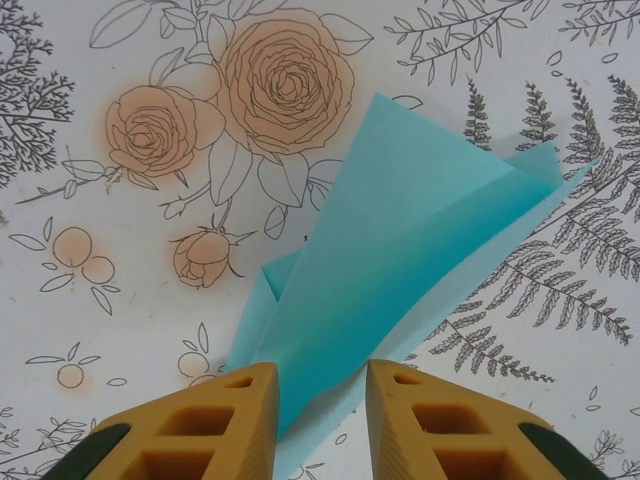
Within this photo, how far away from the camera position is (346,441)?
0.439ft

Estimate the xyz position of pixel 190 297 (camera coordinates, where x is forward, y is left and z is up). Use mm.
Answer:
(123, 41, -18)

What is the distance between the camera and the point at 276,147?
0.384ft

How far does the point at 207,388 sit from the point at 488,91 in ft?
0.364

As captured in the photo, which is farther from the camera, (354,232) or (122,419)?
(354,232)

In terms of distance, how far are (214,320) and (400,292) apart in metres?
0.059

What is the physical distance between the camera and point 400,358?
127mm

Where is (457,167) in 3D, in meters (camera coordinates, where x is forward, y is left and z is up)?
(0.113, -0.039, 0.021)

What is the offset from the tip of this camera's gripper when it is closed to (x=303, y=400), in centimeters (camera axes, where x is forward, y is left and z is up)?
(2.2, 0.6, -1.3)

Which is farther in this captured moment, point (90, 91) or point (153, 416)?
point (90, 91)

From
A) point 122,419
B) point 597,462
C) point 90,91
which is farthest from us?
point 597,462

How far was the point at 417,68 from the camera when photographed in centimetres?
11.5

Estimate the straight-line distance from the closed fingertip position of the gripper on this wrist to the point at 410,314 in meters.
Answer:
0.038

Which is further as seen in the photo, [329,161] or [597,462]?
[597,462]

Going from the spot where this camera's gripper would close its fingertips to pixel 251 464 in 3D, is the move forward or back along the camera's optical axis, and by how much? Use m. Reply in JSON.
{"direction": "back", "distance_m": 0.029}

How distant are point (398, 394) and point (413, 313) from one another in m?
0.047

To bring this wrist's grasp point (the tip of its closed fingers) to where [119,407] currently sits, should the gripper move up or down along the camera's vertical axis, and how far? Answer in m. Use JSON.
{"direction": "down", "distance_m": 0.021}

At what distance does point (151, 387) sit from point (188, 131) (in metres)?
0.082

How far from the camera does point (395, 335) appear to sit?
0.119 meters

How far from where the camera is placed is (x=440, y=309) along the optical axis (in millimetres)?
123

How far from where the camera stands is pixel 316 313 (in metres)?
0.115

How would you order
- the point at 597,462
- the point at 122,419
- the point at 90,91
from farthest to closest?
the point at 597,462 > the point at 90,91 > the point at 122,419

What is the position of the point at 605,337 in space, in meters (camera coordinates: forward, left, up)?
(0.132, -0.096, -0.033)

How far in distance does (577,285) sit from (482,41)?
83 mm

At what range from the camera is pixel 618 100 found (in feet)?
0.393

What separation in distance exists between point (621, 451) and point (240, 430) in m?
0.149

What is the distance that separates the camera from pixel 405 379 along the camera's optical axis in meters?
0.082
